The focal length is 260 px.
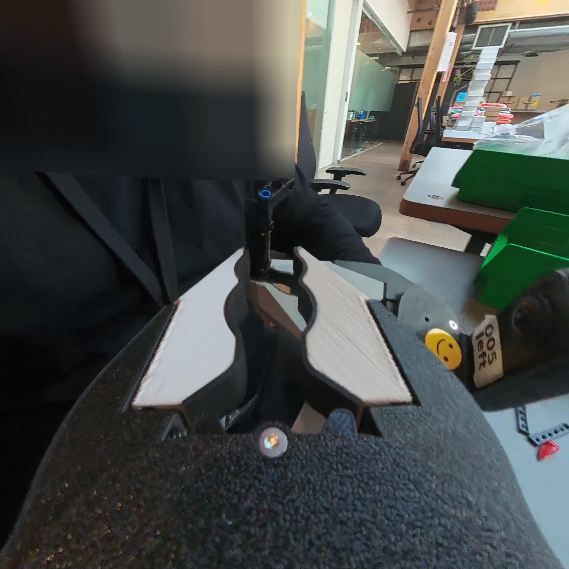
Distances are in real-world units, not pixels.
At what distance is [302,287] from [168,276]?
0.618 feet

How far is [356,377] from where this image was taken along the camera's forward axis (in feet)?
0.23

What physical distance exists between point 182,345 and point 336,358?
0.04 meters

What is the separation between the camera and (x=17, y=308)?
0.18m

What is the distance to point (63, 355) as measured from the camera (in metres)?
0.21

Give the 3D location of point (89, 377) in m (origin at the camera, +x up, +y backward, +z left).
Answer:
(-0.074, -0.207, 0.158)

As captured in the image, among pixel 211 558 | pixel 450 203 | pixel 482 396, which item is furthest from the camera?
pixel 450 203

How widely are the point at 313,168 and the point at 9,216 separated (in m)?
1.52

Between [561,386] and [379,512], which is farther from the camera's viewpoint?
[561,386]

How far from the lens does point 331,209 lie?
16.83 inches

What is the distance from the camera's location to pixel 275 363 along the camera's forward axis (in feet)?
1.16

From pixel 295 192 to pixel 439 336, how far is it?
285 mm

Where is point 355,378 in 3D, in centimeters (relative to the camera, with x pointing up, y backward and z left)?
(-2.5, -7.0, -1.9)

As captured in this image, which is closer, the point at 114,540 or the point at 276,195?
the point at 114,540

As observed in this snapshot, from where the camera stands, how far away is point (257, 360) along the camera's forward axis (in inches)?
13.35

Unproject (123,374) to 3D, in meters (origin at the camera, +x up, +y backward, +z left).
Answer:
(-0.023, -0.068, 0.043)

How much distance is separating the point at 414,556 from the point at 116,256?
0.24 m

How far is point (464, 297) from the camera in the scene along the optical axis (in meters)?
0.42

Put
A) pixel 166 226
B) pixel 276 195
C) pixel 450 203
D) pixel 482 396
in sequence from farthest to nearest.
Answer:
pixel 450 203 > pixel 166 226 > pixel 482 396 > pixel 276 195

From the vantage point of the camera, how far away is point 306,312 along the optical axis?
0.11 m

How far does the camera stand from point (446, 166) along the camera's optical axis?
93.4cm

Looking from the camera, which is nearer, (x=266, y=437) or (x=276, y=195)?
(x=266, y=437)

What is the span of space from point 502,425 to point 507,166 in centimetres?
47.2
